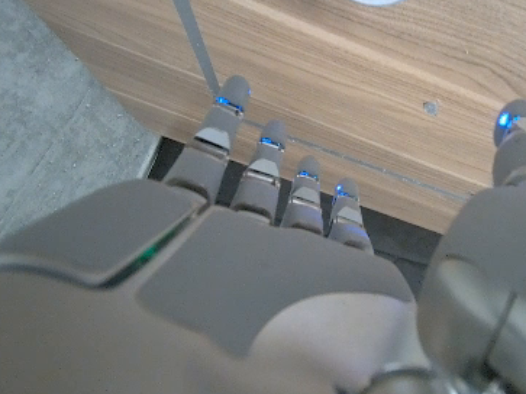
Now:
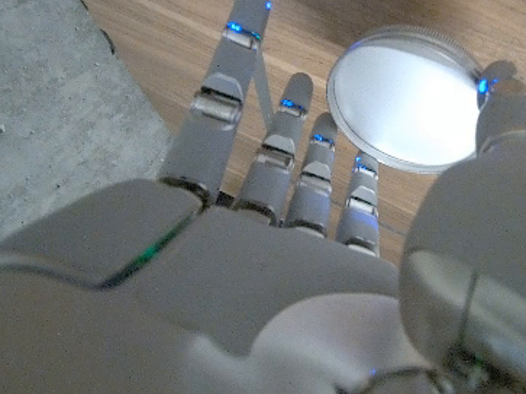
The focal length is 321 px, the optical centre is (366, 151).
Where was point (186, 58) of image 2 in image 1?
out of view
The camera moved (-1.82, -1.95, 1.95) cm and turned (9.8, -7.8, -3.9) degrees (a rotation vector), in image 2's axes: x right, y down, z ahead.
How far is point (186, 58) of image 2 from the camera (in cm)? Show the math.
Match in image 1: out of view, so can't triangulate
Depth by eye ≈ 41.6 cm
